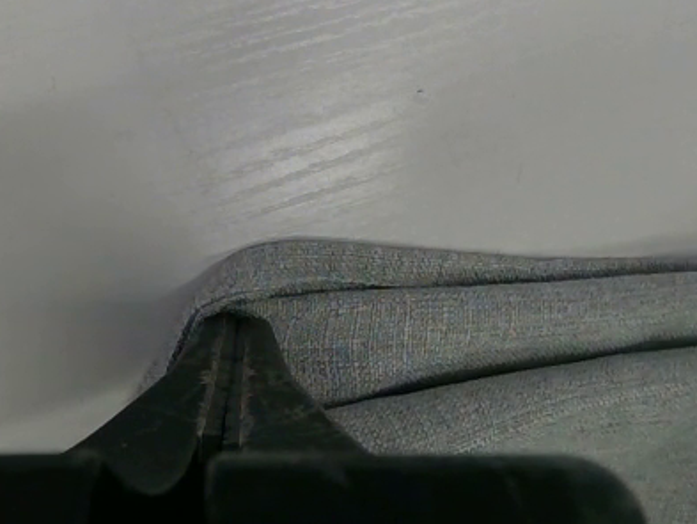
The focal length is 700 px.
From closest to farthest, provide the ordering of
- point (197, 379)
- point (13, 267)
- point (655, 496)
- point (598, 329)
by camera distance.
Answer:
1. point (197, 379)
2. point (13, 267)
3. point (598, 329)
4. point (655, 496)

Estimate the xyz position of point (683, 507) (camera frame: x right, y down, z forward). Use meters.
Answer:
(0.098, 0.072, 0.217)

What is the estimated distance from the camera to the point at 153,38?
0.381 feet

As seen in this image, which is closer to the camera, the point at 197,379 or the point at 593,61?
the point at 197,379

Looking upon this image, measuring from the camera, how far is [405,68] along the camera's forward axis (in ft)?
0.453

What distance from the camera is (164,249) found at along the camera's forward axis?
134 millimetres

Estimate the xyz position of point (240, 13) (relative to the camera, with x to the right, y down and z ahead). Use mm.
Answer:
(-19, -44, 120)

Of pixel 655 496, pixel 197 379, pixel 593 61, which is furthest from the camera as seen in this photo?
pixel 655 496

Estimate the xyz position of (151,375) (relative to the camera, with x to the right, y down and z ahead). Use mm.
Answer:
(-41, 24, 143)

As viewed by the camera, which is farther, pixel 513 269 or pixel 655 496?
pixel 655 496

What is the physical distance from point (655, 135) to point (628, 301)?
40 millimetres

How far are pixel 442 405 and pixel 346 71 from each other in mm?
79

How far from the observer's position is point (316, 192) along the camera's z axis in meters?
0.142

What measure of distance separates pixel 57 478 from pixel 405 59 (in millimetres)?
119

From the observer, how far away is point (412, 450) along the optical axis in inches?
6.34

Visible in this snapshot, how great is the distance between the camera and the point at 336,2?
12.7cm

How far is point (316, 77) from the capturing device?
131 mm

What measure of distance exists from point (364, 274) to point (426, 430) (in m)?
0.040

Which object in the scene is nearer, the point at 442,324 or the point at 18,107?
the point at 18,107

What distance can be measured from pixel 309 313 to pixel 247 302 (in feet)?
0.045

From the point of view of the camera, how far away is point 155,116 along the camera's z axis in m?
0.122

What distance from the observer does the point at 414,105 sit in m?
0.142
